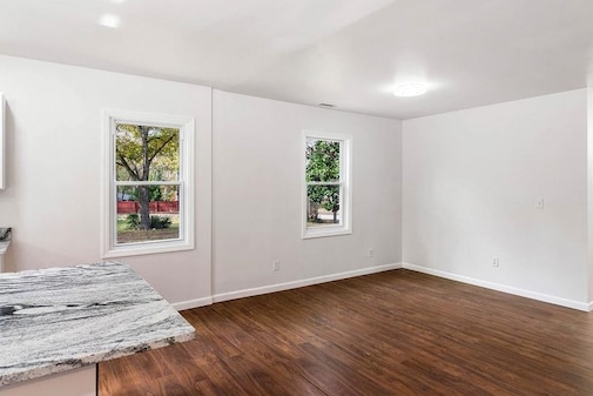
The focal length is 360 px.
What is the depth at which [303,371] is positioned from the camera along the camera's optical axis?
2.70m

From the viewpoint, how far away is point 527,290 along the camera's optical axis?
4.52m

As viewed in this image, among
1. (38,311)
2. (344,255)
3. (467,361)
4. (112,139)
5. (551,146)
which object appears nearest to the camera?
(38,311)

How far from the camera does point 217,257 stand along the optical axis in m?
4.18

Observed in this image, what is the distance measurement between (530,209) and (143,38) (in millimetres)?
4595

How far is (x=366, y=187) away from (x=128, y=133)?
3448 mm

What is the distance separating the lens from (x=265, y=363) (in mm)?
2807

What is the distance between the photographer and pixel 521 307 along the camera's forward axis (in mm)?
4165

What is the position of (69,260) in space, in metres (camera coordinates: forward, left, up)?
(3.28, 2.11, -0.58)

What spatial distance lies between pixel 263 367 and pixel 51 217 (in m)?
2.29

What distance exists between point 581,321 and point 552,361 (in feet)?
4.02

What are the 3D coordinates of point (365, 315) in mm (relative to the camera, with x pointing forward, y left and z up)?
(3878, -730, -1247)

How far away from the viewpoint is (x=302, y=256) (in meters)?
4.90

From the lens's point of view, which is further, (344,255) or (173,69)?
(344,255)

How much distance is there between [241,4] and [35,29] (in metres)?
1.55

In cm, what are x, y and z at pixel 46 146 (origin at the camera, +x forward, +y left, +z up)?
(314, 224, 46)

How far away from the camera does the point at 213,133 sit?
13.4 feet

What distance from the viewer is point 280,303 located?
420 cm

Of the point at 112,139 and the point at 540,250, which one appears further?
the point at 540,250

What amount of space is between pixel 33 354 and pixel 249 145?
3560mm

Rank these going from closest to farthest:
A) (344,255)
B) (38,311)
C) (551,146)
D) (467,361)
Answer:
(38,311)
(467,361)
(551,146)
(344,255)

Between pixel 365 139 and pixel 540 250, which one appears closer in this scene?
pixel 540 250

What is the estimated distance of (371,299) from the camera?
4.42 m
